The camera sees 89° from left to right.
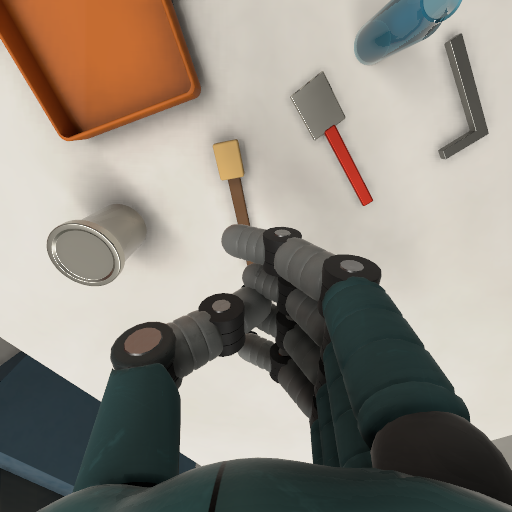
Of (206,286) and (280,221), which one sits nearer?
(280,221)

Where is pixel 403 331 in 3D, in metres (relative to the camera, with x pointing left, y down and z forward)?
(-0.032, 0.016, 0.056)

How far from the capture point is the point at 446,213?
11.17 inches

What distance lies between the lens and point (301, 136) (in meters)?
0.250

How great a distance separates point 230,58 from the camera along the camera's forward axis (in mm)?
223

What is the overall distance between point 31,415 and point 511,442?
3081 millimetres

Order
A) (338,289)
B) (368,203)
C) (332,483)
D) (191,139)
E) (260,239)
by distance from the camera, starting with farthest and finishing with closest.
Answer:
(368,203)
(191,139)
(260,239)
(338,289)
(332,483)

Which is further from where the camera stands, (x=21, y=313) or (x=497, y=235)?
(x=21, y=313)

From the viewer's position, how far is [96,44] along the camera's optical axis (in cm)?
21.7

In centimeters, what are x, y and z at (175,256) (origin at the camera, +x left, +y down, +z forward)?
(9.8, 0.1, 31.5)

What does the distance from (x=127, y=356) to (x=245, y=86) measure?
0.781ft

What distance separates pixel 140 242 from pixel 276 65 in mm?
220

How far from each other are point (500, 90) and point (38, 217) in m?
0.482

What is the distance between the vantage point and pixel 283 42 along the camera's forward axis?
8.54 inches

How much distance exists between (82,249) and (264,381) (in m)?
0.331

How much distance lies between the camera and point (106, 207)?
27.2 cm

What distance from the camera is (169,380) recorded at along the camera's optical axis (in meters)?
0.086

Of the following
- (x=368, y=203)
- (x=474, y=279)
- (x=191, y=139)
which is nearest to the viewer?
(x=191, y=139)

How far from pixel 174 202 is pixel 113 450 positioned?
25.0cm

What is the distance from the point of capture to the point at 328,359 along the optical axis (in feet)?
0.275

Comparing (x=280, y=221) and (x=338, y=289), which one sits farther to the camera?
(x=280, y=221)

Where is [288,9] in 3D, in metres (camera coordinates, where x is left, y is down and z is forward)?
(-0.026, -0.198, 0.207)

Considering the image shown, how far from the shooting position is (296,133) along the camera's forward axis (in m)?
0.249
